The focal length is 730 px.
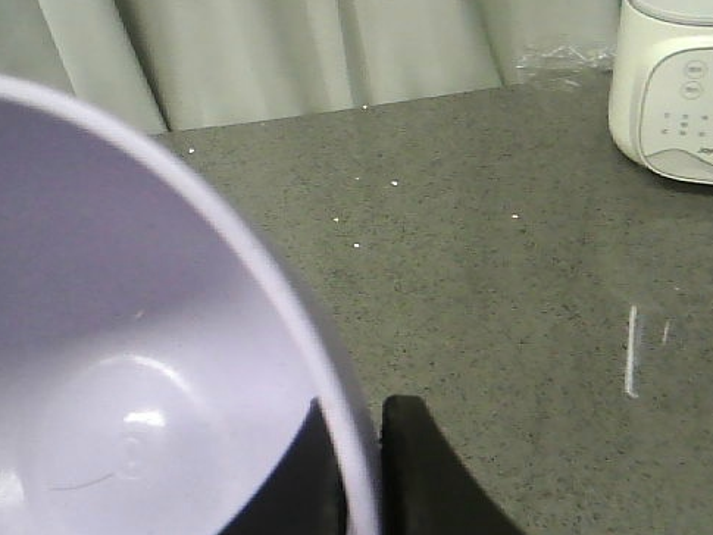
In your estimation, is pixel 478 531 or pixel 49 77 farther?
pixel 49 77

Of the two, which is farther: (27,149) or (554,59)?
(554,59)

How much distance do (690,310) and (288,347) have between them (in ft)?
1.705

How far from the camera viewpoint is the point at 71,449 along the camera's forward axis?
6.25 inches

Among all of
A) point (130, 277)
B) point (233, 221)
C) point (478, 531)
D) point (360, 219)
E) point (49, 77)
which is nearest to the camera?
point (478, 531)

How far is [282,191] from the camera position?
2.566ft

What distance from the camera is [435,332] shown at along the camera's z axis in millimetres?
598

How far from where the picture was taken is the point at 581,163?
740 millimetres

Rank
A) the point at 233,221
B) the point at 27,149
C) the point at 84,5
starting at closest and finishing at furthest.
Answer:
the point at 233,221 < the point at 27,149 < the point at 84,5

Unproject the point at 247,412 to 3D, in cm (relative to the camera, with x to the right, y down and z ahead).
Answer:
(-2.2, 2.9, 14.8)

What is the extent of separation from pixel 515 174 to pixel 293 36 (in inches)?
12.36

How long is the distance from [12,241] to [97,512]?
60 mm

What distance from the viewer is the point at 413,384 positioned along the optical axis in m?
0.562

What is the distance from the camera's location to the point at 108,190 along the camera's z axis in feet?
0.443

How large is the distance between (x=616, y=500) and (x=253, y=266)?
433mm

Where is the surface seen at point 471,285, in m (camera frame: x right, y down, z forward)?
(0.099, 0.016, 0.632)

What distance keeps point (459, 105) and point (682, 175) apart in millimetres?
289

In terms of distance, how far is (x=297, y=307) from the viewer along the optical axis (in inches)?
3.95

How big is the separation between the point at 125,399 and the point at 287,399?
0.134ft

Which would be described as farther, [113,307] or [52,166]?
[113,307]

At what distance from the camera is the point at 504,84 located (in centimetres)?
88.8

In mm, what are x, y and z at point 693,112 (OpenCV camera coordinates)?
(287, -133, 621)

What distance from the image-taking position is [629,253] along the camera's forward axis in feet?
2.075
